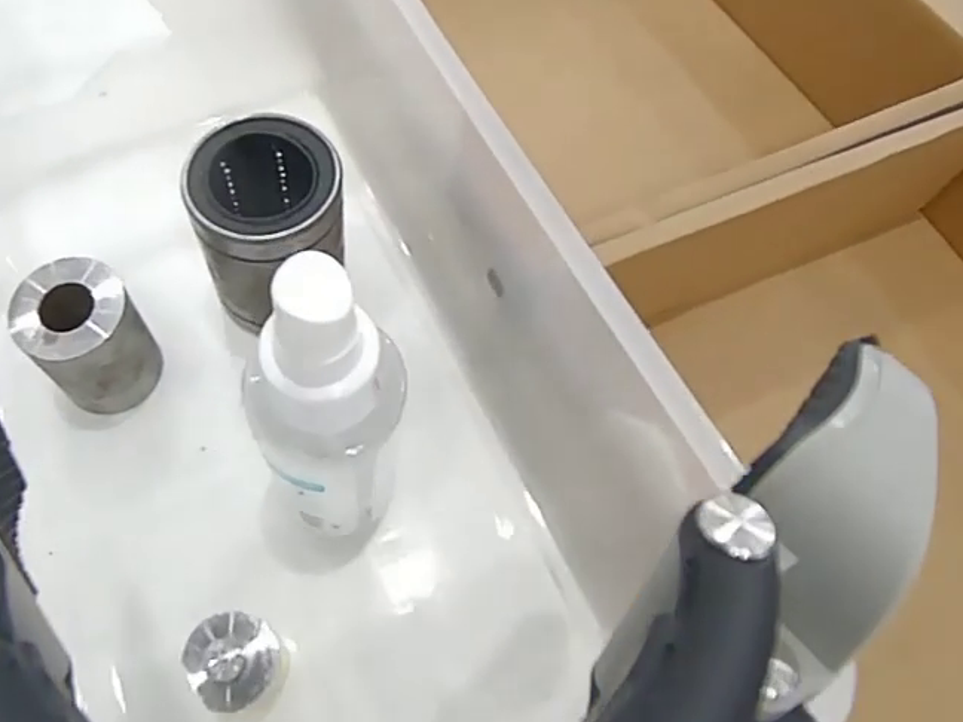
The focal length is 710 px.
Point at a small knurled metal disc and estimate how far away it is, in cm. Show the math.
Position in the image: (237, 661)
Edges: (201, 621), (263, 697)
Size in the image = √((263 - 201)² + (697 - 621)²) = 98 px
True size ≈ 2.6 cm
Distance = focal length × true size / size in the image = 710 × 2.6 / 98 = 18.8 cm
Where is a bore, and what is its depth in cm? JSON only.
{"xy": [69, 306], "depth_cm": 22.9}
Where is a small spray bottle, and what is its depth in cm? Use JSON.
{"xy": [323, 410], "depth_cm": 14.8}
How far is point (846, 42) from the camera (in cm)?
30.0
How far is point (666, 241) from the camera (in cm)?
21.8
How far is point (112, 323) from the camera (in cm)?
21.9
